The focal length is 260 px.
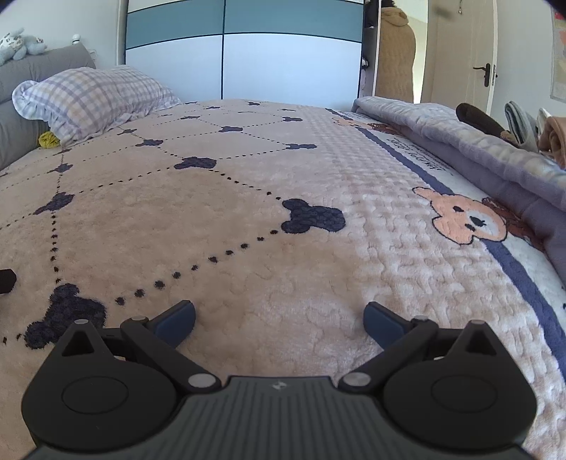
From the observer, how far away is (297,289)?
0.159m

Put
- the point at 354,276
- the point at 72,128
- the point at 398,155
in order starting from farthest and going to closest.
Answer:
the point at 72,128
the point at 398,155
the point at 354,276

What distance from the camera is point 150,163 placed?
0.355m

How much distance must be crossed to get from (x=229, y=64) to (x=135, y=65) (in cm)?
68.1

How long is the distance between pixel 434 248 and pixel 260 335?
0.164m

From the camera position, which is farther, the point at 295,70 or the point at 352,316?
the point at 295,70

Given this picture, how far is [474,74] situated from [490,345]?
215.9 centimetres

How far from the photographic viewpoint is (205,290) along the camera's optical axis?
15.4cm

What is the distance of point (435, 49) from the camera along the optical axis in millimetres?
1588

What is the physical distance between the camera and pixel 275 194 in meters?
0.265

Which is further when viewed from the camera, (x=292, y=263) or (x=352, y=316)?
(x=292, y=263)

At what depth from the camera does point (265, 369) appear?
113 millimetres

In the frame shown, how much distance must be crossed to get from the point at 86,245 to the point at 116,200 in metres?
0.087

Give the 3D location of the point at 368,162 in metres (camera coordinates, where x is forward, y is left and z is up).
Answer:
(0.387, -0.141, 0.122)

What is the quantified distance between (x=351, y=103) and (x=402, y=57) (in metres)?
0.573

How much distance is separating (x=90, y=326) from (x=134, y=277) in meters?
0.088

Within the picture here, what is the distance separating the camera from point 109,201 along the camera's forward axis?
0.241 m

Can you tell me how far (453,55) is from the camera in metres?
1.364

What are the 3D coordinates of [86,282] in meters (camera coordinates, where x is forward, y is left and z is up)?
(0.142, 0.131, -0.029)

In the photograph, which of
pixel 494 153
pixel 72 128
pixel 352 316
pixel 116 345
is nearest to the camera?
pixel 116 345

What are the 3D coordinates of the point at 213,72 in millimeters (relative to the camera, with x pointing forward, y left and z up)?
(1373, 405, 1051)

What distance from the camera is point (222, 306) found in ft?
0.474

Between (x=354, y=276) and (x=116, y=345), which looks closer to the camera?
(x=116, y=345)
